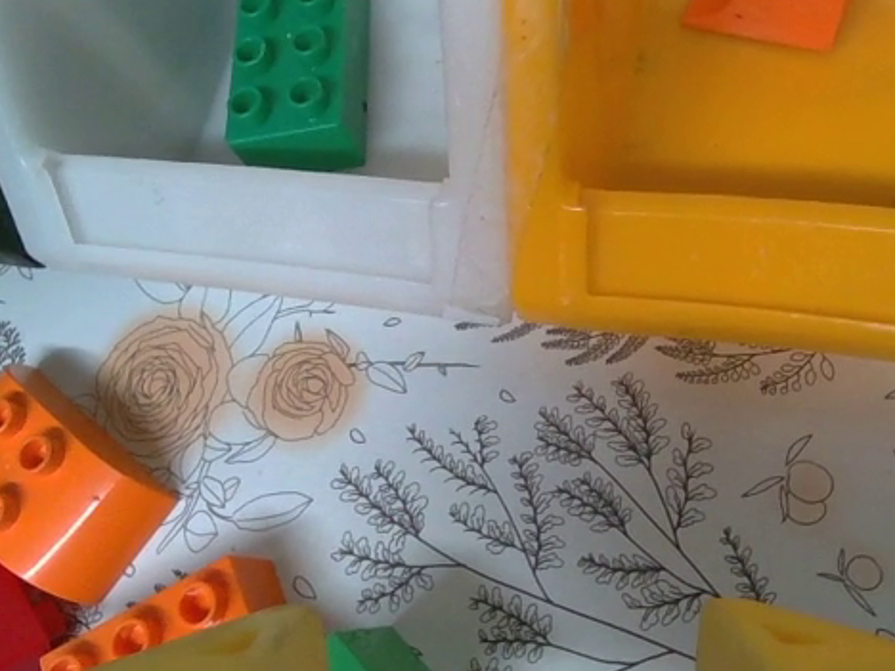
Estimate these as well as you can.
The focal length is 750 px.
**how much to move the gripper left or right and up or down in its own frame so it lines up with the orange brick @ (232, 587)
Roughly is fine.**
57 mm left and 38 mm down

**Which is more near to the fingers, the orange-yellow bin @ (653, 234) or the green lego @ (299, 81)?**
The orange-yellow bin

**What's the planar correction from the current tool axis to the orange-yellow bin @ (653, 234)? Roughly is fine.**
26 mm right and 35 mm up

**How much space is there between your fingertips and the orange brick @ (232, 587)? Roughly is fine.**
86 mm

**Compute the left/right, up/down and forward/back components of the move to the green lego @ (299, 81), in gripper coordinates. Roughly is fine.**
52 mm left, 54 mm up and 131 mm forward

